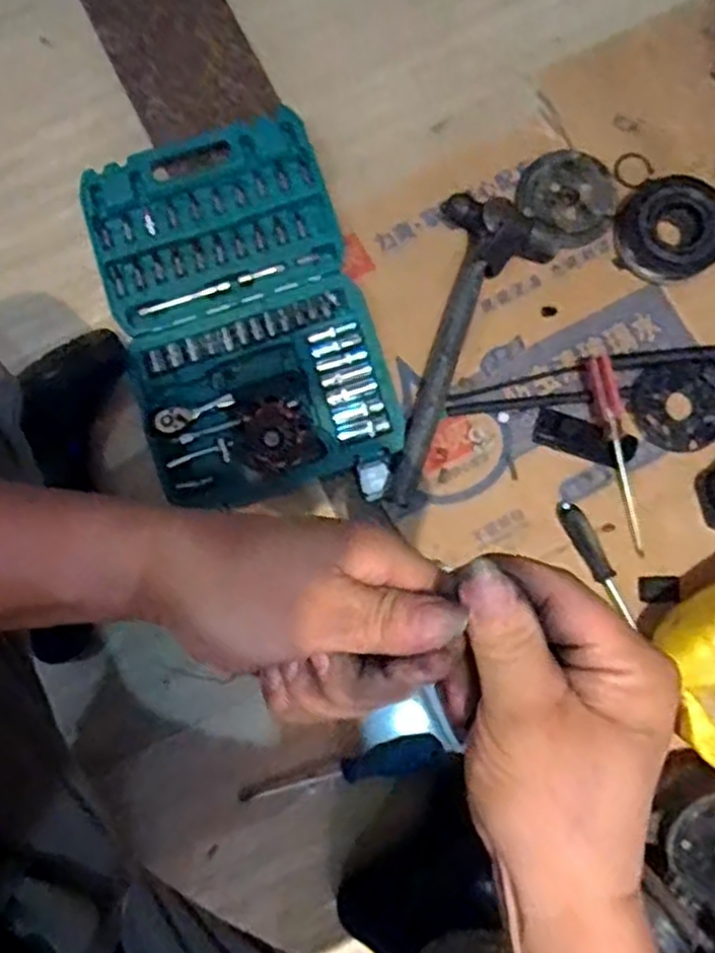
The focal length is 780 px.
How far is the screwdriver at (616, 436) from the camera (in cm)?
76.8
